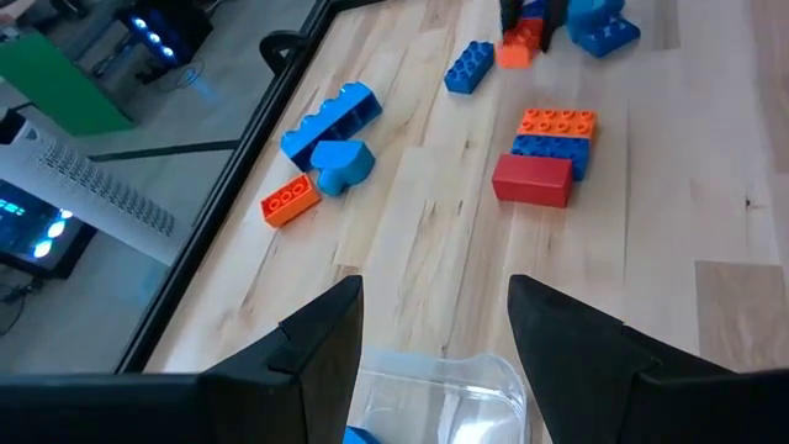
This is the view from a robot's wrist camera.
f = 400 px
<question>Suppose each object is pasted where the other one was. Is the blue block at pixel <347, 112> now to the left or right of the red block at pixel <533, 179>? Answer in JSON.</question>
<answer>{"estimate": "right"}</answer>
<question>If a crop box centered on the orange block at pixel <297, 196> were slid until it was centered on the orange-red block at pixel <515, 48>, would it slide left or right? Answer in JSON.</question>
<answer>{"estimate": "right"}</answer>
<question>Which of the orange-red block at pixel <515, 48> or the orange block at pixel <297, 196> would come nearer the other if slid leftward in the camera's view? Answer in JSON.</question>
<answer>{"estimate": "the orange-red block"}</answer>
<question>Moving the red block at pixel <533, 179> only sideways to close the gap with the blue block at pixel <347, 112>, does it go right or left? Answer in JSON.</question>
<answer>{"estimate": "left"}</answer>
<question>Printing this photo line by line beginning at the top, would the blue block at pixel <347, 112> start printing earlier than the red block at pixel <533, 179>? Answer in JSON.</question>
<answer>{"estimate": "yes"}</answer>
